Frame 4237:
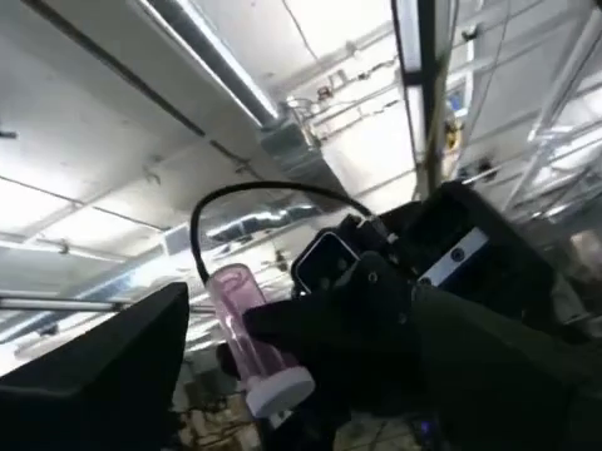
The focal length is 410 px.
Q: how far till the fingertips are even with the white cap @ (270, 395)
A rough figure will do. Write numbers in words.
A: twenty-one millimetres
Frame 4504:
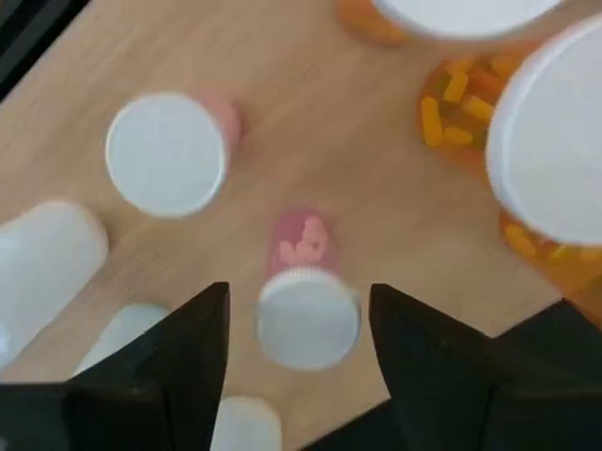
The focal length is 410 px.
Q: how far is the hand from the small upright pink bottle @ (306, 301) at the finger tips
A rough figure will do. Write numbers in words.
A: nine millimetres
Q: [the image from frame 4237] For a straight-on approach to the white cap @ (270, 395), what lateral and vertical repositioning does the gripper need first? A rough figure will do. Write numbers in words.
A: left by eight millimetres, then down by fifty-one millimetres
